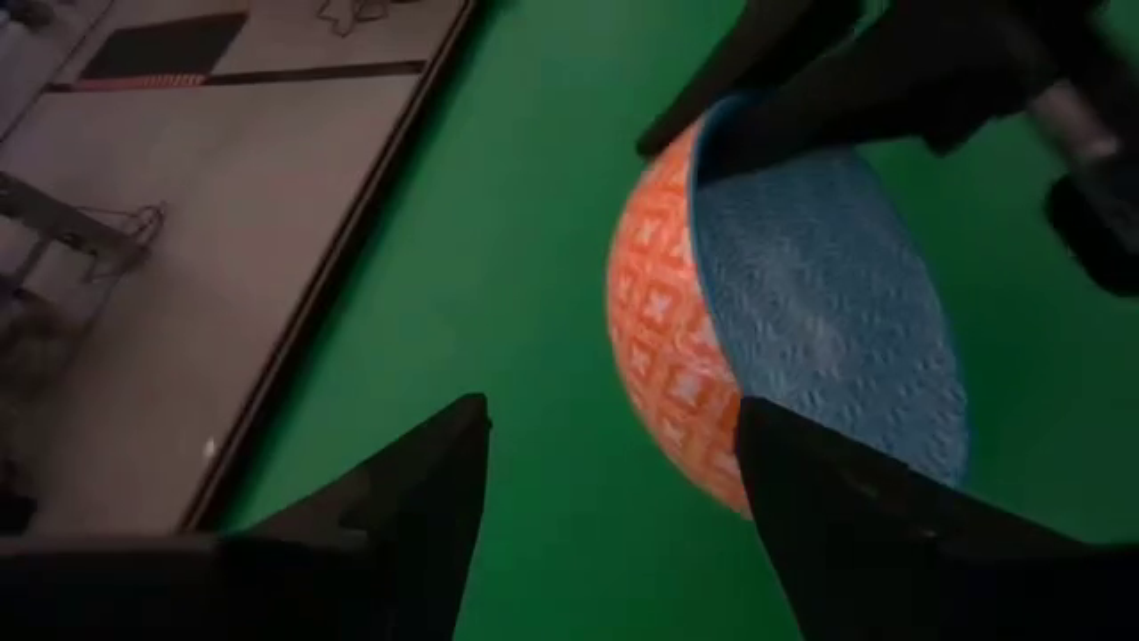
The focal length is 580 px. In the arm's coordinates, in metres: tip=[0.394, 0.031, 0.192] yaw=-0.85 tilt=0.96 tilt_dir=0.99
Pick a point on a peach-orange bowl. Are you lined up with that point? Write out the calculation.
Peach-orange bowl: at (668, 348)
Spot straight below the gripper: (750, 573)
Offset right in the picture ~ 0.008 m, ignoring height (the point only appears left of the landing spot because of the viewpoint)
Offset up in the picture ~ 0.021 m
Picture right, in the arm's axes = (cos(yaw), sin(yaw)) = (cos(-0.85), sin(-0.85)) = (0.660, -0.751)
Picture up, in the arm's axes = (-sin(yaw), cos(yaw)) = (0.751, 0.660)
Move = offset right * picture right + offset up * picture up = 0.008 * (0.660, -0.751) + 0.021 * (0.751, 0.660) = (0.021, 0.008) m
Target = tip + move = (0.394, 0.031) + (0.021, 0.008) = (0.415, 0.039) m
Distance to move = sqrt(0.021**2 + 0.008**2) = 0.022 m
Lined up (within 0.02 m)? 0.022 >= 0.02, so no
